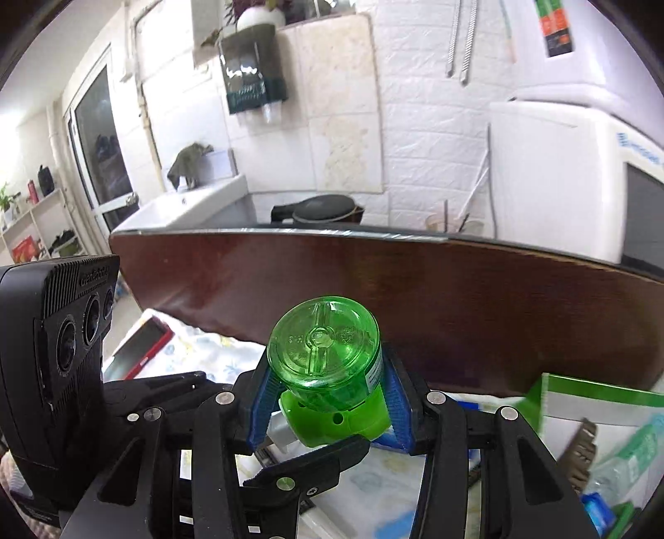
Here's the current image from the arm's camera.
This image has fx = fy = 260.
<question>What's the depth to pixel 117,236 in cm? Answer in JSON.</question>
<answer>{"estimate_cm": 26.1}</answer>
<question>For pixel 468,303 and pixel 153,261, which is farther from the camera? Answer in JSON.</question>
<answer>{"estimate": "pixel 153,261"}</answer>
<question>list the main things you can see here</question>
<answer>gripper, green container, phone, wooden panel, sink, microwave, plastic bottle, door, shelf</answer>
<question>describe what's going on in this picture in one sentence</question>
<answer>a black gripper with blue pads holds a green translucent container above a cluttered surface, with a dark reddish-brown wooden panel, a white brick-patterned wall and a sink behind it.</answer>
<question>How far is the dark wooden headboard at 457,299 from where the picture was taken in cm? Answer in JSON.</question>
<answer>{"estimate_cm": 15.7}</answer>
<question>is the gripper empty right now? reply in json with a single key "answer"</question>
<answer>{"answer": "no"}</answer>
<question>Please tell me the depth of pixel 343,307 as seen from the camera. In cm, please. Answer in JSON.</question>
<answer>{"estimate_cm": 11.6}</answer>
